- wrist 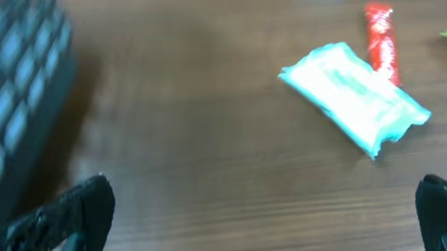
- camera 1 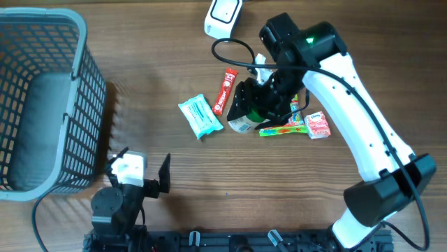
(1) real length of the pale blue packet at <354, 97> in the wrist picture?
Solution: Estimated 11.7 centimetres.
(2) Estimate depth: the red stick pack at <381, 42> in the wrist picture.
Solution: That's 35.8 centimetres.
